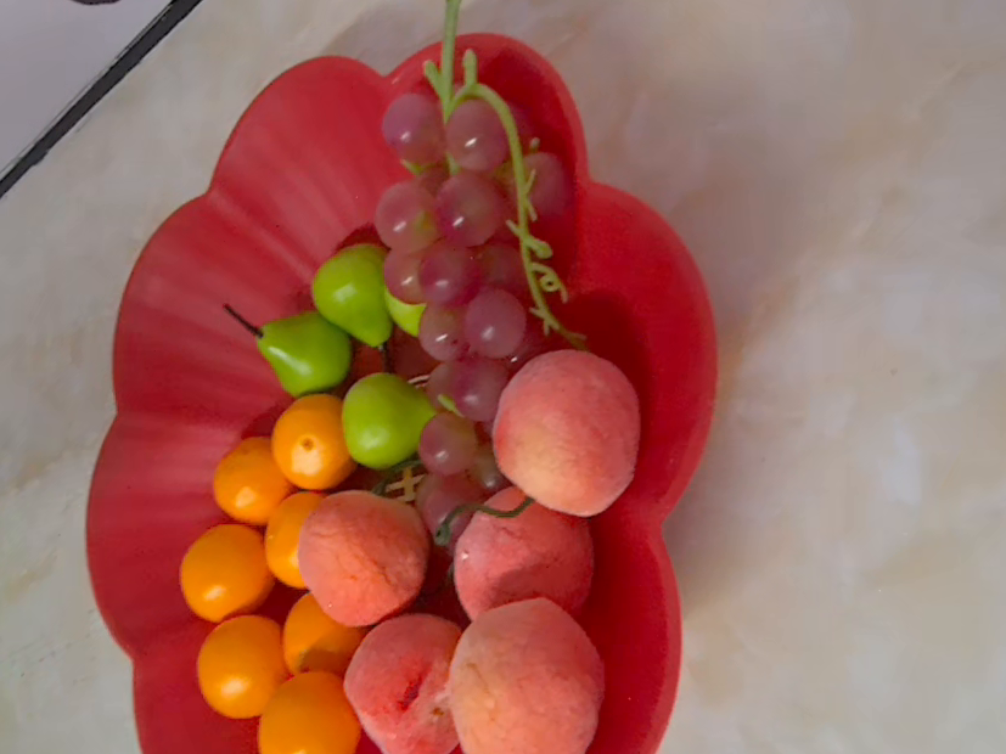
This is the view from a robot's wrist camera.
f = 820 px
### Should a rope on the red scalloped fruit bowl @ [308, 163] be pulled leftwards to centre it in the frame?
1: no
2: yes
1: no

### Which of the image's two halves, right or left, should you print if you want the part of the red scalloped fruit bowl @ [308, 163] out of the print?
1: right
2: left
1: right

### Hit the orange ball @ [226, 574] sideways toward the farthest side edge of the frame. Which way is that, right or left?
1: left
2: right
2: right

### From the point of view of a person staring straight into this camera, is the orange ball toward their right or left?
1: left
2: right
2: right

